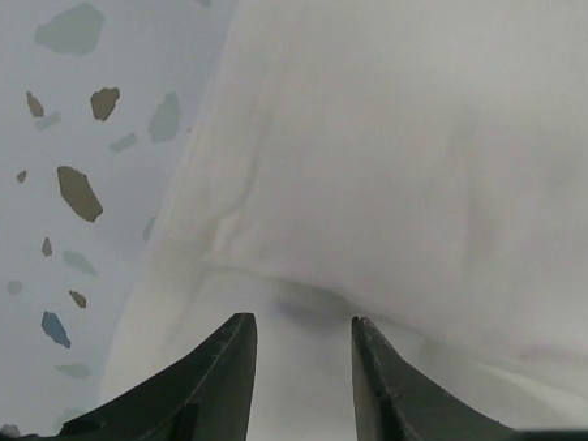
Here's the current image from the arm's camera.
The distance between the lens and the surface at (x=480, y=157) is 0.15 m.
The distance between the lens and the surface at (x=104, y=305) is 0.19 m.
From the viewpoint of this photo, the surface at (x=419, y=324) is 0.16 m away.
Going straight from the surface at (x=155, y=270) to the surface at (x=480, y=157) covers 0.11 m.
In camera coordinates, the surface at (x=189, y=277) has a depth of 0.18 m.
